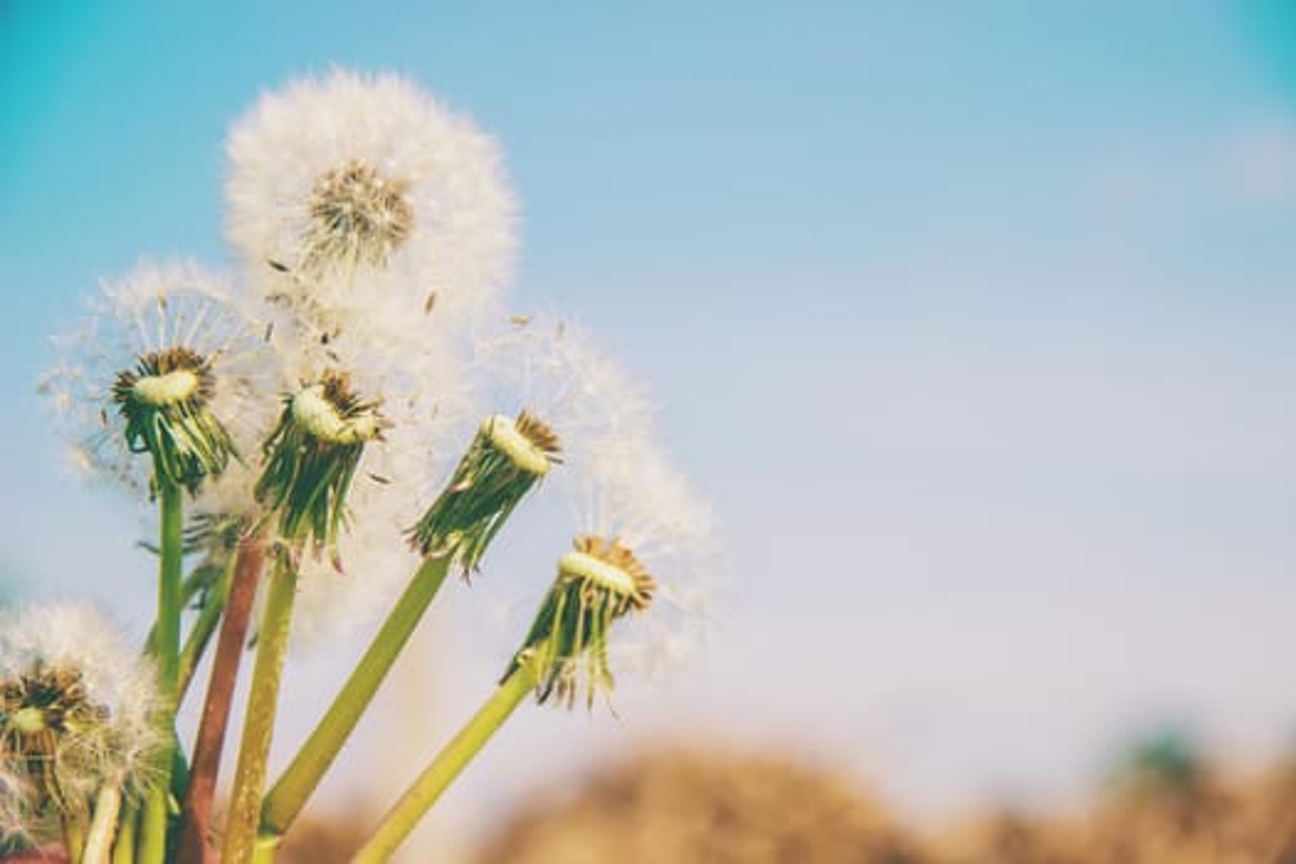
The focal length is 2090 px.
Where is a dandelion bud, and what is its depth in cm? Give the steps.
Pixel: (583, 618)
Opposite edges: (544, 699), (620, 544)
Apparent span = sqrt((620 - 544)**2 + (699 - 544)**2) = 173 px
Physical span ~ 2.5 cm
Depth = focal length * physical span / apparent span = 2090 * 2.5 / 173 = 30.2 cm
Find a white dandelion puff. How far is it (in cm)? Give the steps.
Pixel: (369, 203)
Opposite edges: (228, 146), (512, 257)
Apparent span = sqrt((512 - 228)**2 + (257 - 146)**2) = 305 px
Physical span ~ 4.7 cm
Depth = focal length * physical span / apparent span = 2090 * 4.7 / 305 = 32.2 cm
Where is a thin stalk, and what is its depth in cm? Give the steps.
Pixel: (349, 704)
Opposite edges: (260, 843), (445, 556)
Apparent span = sqrt((445 - 260)**2 + (843 - 556)**2) = 341 px
Physical span ~ 4.8 cm
Depth = focal length * physical span / apparent span = 2090 * 4.8 / 341 = 29.4 cm
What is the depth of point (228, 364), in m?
0.297
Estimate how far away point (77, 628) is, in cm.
29.7
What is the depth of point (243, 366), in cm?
29.7
